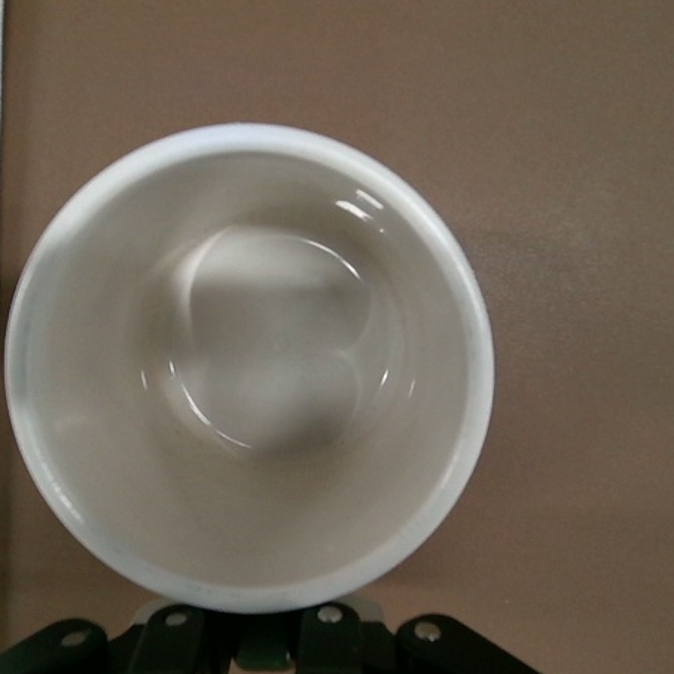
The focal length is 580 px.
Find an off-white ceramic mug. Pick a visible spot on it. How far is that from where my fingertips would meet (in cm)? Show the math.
Where the fingertips would meet: at (267, 569), depth ≈ 16.4 cm
Off-white ceramic mug: at (250, 357), depth ≈ 19.2 cm
Ahead = object depth − fingertip depth = 19.2 − 16.4 = 2.8 cm
Right of the fingertips ≈ -0.8 cm
Down from the fingertips ≈ -6.0 cm
Straight-line distance = √(ahead² + right² + down²) = √(2.8² + (-0.8)² + (-6.0)²) = 6.7 cm
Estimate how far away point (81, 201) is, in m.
0.12
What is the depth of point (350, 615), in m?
0.12
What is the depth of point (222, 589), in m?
0.12
